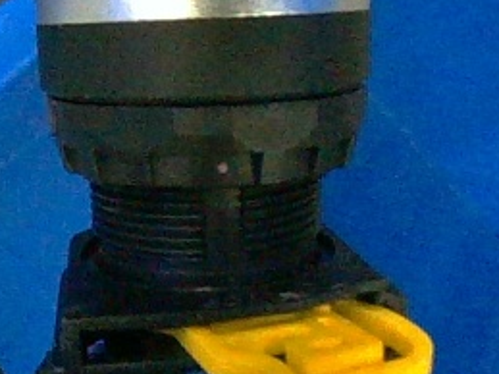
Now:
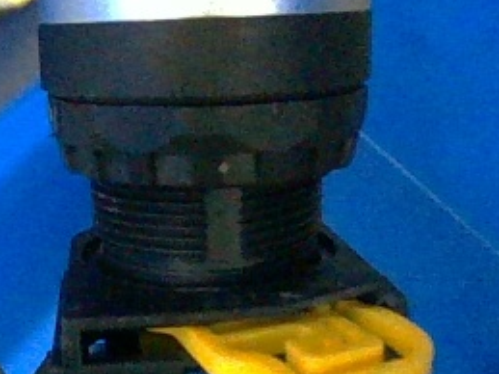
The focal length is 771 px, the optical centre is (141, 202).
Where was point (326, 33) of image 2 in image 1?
on the gripper
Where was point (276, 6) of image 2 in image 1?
moved
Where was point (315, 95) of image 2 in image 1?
on the gripper
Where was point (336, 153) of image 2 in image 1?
on the gripper
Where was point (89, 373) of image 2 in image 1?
on the gripper
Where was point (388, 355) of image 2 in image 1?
on the gripper
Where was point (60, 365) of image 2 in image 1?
on the gripper
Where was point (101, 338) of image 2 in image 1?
on the gripper
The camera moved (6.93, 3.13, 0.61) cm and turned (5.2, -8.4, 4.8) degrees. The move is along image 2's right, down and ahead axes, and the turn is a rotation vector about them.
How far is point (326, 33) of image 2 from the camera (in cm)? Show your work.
Same point in image 1: it moves with the camera, so can't triangulate
Depth ≈ 6.4 cm
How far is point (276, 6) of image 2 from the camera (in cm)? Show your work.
Same point in image 1: it moved, so can't triangulate
Depth ≈ 6.2 cm
